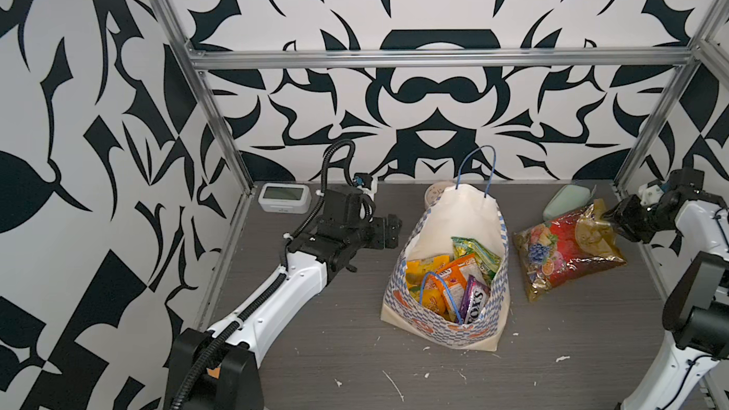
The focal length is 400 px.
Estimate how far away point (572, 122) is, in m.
1.12
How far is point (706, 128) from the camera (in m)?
0.92
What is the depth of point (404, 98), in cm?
106.3
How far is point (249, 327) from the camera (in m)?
0.47
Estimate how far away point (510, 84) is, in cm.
103.2
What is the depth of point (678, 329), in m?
0.56
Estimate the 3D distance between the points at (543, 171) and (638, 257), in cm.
37.7
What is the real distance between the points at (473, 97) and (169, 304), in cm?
90.4
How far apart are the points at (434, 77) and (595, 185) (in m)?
0.59
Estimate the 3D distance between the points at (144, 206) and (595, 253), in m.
0.99
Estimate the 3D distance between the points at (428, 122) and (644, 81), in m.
0.57
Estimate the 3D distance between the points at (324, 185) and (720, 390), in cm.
96.1
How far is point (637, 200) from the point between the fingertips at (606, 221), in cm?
10.7
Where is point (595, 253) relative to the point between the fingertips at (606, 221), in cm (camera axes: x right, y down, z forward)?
-5.3, 7.5, -5.8
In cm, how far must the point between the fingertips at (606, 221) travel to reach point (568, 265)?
15.7
